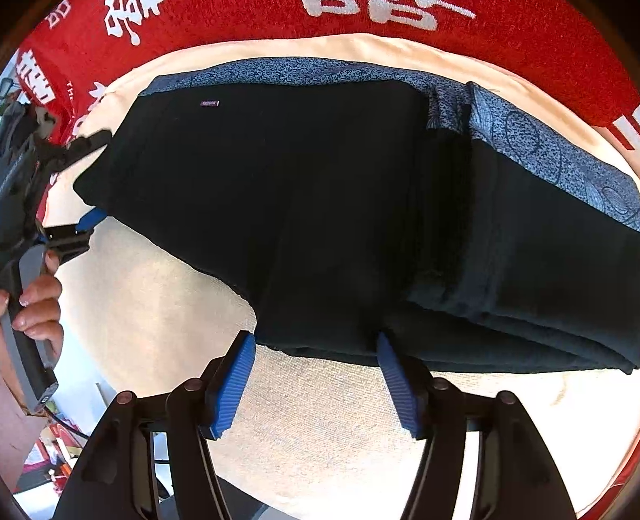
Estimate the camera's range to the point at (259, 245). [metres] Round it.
0.14m
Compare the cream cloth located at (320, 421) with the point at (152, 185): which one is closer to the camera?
the cream cloth located at (320, 421)
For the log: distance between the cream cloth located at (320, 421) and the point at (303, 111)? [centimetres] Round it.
20cm
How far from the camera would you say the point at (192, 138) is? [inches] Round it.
6in
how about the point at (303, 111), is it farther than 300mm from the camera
no
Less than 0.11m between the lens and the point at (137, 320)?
no
